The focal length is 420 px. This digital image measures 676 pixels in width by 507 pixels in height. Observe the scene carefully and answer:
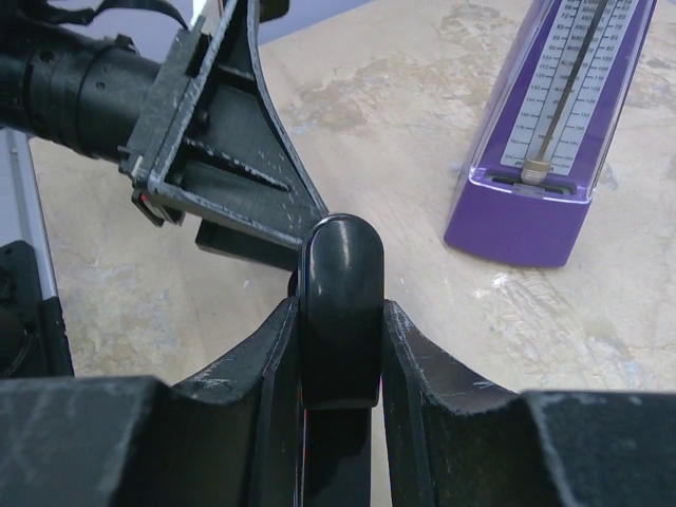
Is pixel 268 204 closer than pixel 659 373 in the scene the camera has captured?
Yes

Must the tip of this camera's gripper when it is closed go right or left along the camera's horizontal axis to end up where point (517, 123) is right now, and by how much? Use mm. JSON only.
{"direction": "right", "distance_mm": 102}

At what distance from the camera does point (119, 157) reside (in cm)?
20.3

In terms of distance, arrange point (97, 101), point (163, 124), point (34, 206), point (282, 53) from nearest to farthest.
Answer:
point (163, 124)
point (97, 101)
point (34, 206)
point (282, 53)

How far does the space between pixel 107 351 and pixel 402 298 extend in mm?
229

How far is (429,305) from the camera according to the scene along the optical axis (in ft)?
1.020

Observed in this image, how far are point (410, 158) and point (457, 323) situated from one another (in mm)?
162

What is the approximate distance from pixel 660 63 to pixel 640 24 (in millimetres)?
305

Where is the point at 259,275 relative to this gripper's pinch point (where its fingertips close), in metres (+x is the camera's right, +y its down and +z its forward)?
(-0.069, -0.006, 0.187)

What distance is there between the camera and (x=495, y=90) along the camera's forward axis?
0.878 ft

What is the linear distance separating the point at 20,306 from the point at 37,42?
0.231m

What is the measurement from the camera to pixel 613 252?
1.047 feet

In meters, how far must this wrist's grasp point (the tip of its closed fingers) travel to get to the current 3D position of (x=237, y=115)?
0.100

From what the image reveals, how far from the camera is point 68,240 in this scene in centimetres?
37.0

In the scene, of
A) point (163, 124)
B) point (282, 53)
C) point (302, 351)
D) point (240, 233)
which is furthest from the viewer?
point (282, 53)

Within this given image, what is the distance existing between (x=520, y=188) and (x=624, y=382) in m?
0.147

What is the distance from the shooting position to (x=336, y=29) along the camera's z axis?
1.613 feet

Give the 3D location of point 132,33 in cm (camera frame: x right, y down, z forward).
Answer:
(-23.3, -24.7, 44.8)

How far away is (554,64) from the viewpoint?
0.214m

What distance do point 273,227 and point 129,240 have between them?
0.244 meters

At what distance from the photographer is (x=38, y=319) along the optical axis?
32.1 centimetres

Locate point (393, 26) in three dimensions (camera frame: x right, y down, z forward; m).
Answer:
(0.055, -0.274, 0.485)

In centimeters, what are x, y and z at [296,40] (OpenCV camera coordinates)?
(-5.9, -25.9, 48.8)

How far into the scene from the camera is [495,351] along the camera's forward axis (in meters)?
0.290

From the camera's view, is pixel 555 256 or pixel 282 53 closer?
pixel 555 256

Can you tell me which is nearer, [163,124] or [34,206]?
[163,124]

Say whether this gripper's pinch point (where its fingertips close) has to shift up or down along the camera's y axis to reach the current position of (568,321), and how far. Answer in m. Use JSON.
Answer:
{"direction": "down", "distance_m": 0.026}
